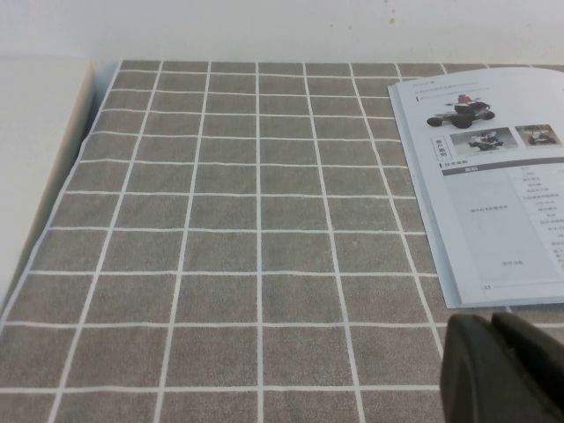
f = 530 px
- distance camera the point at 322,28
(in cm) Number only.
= 57.3
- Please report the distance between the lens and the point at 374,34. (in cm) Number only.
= 58.3
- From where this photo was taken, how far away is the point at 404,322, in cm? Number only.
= 32.3
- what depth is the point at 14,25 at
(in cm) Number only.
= 54.4
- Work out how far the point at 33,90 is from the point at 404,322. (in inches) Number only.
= 16.4
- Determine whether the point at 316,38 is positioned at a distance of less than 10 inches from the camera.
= No.
